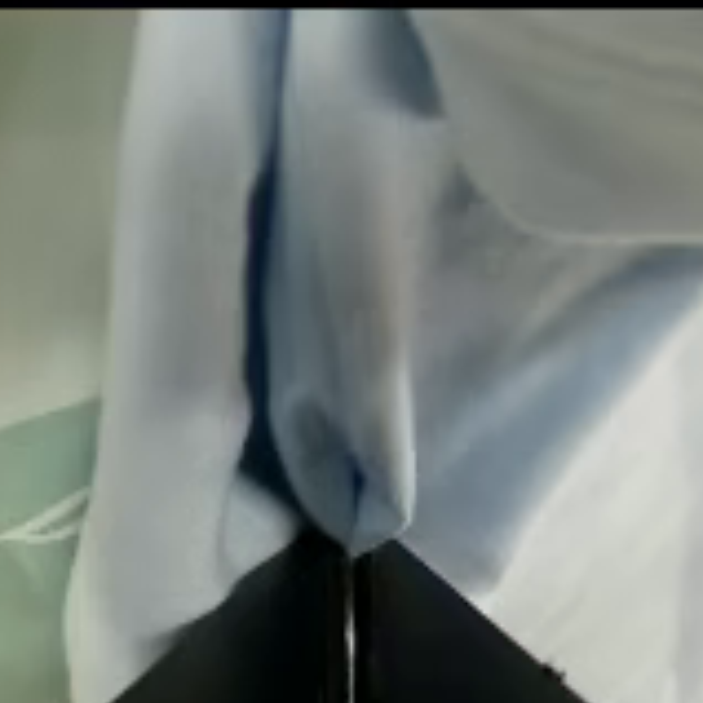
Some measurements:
Pixel (2, 86) has a depth from the camera of 126 millimetres.
Pixel (37, 205) appears at a camera distance of 135 millimetres.
From the lens, pixel (174, 351) is about 148 millimetres away.
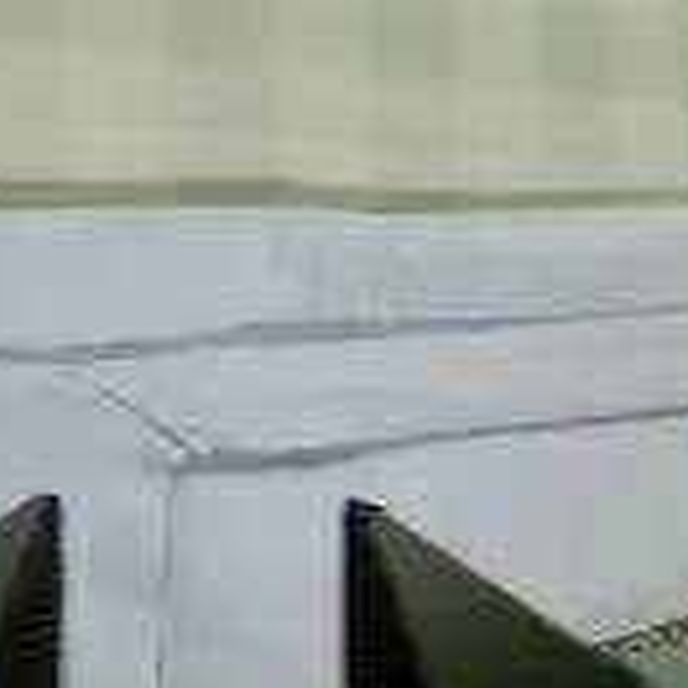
Pixel (367, 362) has a depth from the camera of 417 millimetres.
Pixel (529, 330) appears at a camera distance of 457 millimetres.
From the lens, pixel (570, 231) is about 474 millimetres away.
